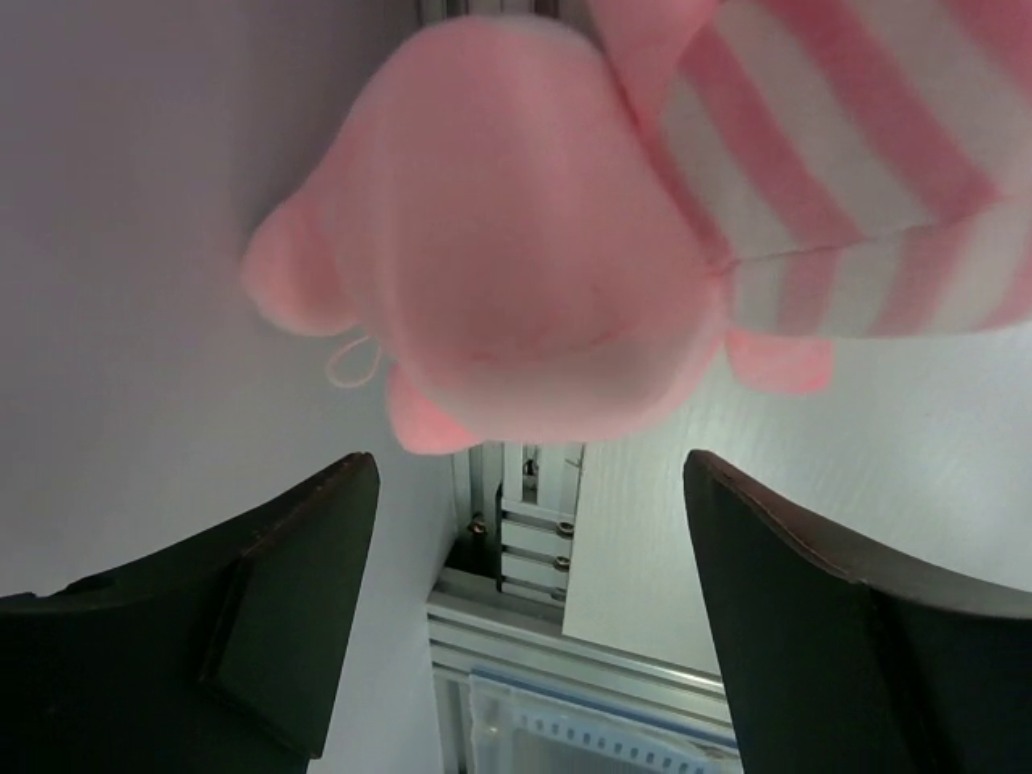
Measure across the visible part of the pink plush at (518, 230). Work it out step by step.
Physical size ≈ 15.3 cm
Edges: (244, 268), (992, 166)
Size in pixels = √((992 - 244)² + (268 - 166)²) = 755 px
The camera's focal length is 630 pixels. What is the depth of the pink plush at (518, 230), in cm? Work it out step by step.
Depth = focal length · physical size / size in pixels = 630 · 15.3 / 755 = 12.8 cm
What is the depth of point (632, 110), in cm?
12.0
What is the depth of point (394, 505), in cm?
30.1
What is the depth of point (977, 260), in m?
0.10
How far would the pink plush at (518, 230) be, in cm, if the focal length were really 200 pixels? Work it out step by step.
Depth = focal length · physical size / size in pixels = 200 · 15.3 / 755 = 4.1 cm
